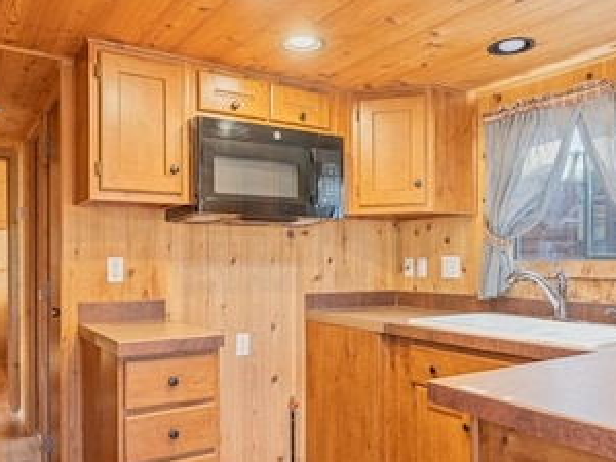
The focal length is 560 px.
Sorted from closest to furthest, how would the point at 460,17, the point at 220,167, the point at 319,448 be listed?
1. the point at 460,17
2. the point at 220,167
3. the point at 319,448

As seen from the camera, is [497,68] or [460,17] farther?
[497,68]

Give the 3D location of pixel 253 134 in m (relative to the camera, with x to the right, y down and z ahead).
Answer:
(-0.26, -0.45, 2.72)

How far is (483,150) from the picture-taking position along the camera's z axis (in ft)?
10.1

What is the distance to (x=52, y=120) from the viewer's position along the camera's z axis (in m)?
3.15

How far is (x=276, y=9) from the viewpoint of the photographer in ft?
7.04

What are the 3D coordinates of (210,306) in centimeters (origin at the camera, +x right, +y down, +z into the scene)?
(-52, 41, 298)

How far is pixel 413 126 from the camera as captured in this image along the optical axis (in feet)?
10.1

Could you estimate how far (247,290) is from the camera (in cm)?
309

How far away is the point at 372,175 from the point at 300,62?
731mm

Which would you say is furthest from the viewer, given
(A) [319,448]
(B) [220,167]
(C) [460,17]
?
(A) [319,448]

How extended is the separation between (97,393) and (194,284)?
79 centimetres

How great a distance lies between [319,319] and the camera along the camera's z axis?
3.12 metres

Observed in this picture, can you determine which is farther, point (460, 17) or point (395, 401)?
point (395, 401)

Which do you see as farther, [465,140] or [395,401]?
[465,140]

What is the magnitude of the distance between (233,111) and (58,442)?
1.83 metres

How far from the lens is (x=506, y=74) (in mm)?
2901

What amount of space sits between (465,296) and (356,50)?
56.0 inches

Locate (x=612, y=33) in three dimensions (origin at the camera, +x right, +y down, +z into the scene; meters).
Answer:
(1.24, -0.79, 2.36)

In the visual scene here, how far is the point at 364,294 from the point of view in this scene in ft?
11.3

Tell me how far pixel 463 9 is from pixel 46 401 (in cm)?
304

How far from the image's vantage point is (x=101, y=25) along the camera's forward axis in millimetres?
2302

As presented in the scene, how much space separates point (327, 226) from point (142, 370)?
61.9 inches
